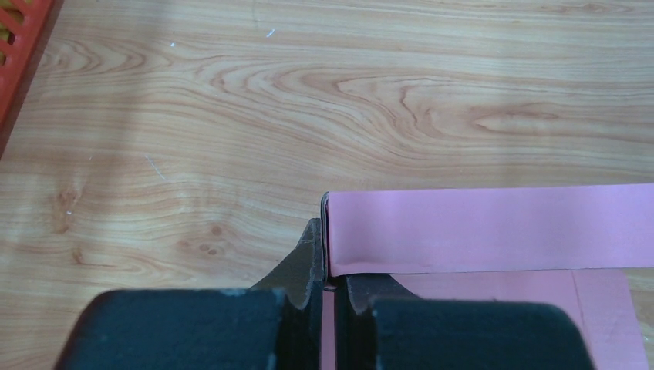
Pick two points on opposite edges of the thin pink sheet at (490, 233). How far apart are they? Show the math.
True size ≈ 2.2 cm
Endpoints: (489, 188), (492, 270)
Size in the image = √((492 - 489)² + (270 - 188)²) = 82 px
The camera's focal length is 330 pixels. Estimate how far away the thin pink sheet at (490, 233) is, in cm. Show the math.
Depth = focal length × true size / size in the image = 330 × 2.2 / 82 = 8.9 cm
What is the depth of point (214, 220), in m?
0.18
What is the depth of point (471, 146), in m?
0.19
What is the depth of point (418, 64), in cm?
20.2
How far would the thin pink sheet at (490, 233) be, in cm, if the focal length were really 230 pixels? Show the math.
Depth = focal length × true size / size in the image = 230 × 2.2 / 82 = 6.2 cm
